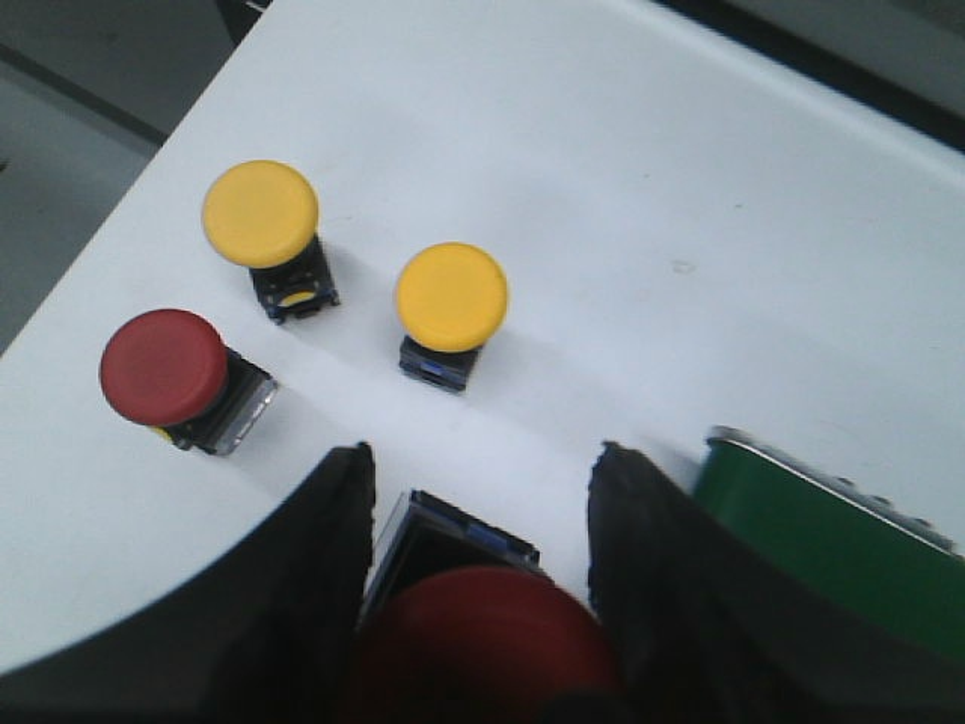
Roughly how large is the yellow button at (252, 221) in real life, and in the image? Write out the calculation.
Physical size ≈ 3.7 cm
Edge pixels: (220, 254), (299, 175)
Size in the image = √((299 - 220)² + (254 - 175)²) = 112 px
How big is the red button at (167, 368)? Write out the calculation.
Physical size ≈ 3.8 cm
Edge pixels: (100, 368), (226, 368)
Size in the image = 226 - 100 = 126 px
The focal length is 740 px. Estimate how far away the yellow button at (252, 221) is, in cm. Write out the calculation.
Distance from the camera = focal length · physical size / size in the image = 740 · 3.7 / 112 = 24.4 cm
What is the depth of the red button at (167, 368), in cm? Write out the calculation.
Distance from the camera = focal length · physical size / size in the image = 740 · 3.8 / 126 = 22.3 cm
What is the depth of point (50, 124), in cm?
111.7
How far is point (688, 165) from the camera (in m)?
0.348
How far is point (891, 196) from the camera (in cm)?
35.0
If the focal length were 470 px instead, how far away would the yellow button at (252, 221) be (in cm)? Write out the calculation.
Distance from the camera = focal length · physical size / size in the image = 470 · 3.7 / 112 = 15.5 cm
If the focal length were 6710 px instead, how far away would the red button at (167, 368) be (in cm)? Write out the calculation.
Distance from the camera = focal length · physical size / size in the image = 6710 · 3.8 / 126 = 202.4 cm
